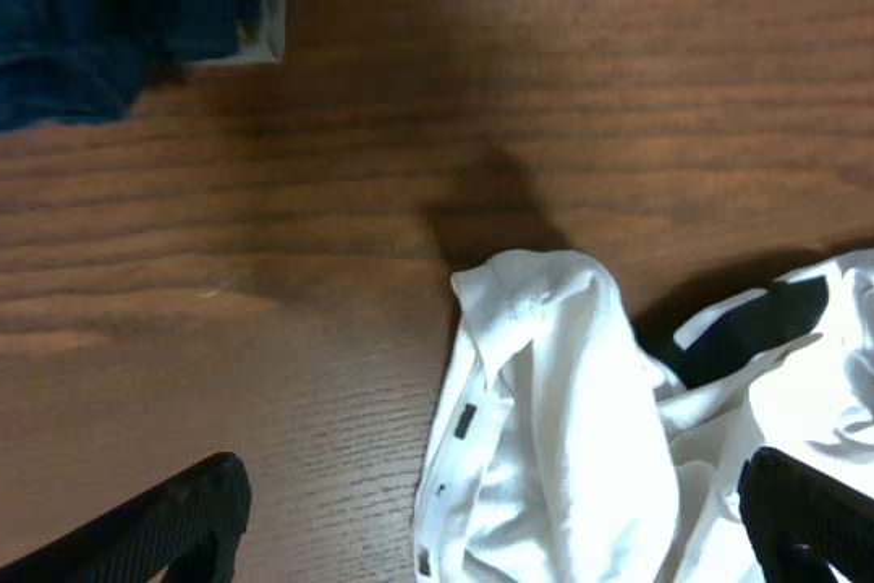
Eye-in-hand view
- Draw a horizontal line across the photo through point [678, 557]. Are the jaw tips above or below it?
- above
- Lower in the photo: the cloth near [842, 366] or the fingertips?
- the fingertips
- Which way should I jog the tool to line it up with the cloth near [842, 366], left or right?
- right
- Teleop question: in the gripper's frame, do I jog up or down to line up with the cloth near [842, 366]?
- down
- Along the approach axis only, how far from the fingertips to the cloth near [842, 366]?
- 10.8 cm
